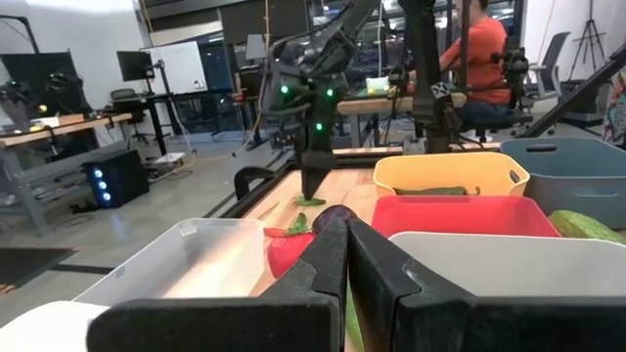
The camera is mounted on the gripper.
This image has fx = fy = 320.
Depth-wise, how much farther is the surface at (156, 197) than the surface at (28, 214) (feet)? Digits only.
2

distance from camera to the surface at (58, 203) (feet)? Digits only.
11

i need the depth for the surface at (113, 211)
Give it in feet. Digits only.
11

Say which is nearer to the lens: the surface at (36, 154) or the surface at (588, 29).
surface at (36, 154)

Give me the direct distance from the surface at (113, 211) to the surface at (588, 29). Give it in feet. Digits only.
19

How far is the surface at (36, 154) away from the surface at (156, 197) (feet)? Digits only.
4

Say whether the surface at (604, 170) is located less than 1.1 ft from the camera that shot this. True or false?
False.

